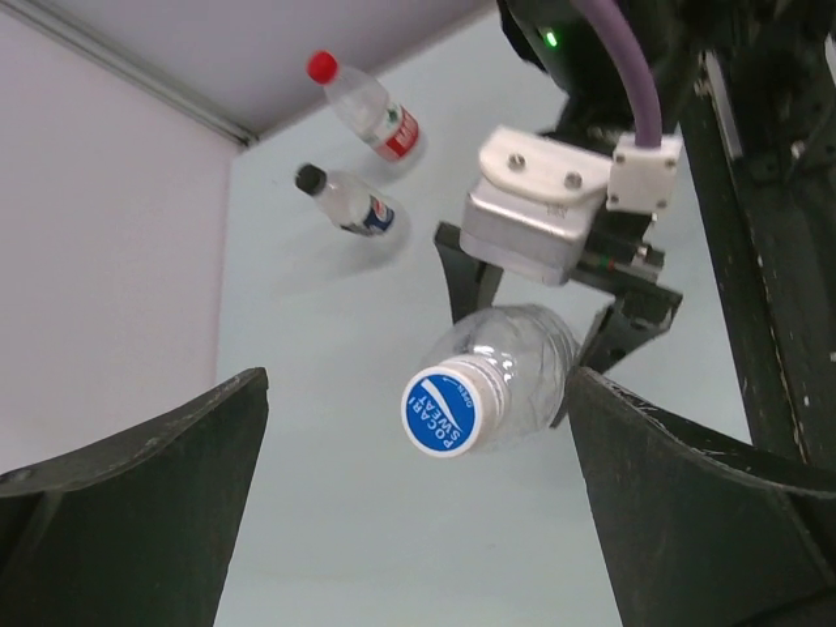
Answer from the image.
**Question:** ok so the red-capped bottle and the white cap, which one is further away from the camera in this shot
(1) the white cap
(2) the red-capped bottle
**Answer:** 2

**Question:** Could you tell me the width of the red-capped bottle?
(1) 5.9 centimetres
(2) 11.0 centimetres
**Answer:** 1

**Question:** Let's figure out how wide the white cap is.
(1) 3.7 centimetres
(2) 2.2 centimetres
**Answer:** 1

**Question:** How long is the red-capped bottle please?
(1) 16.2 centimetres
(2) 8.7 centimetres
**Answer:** 1

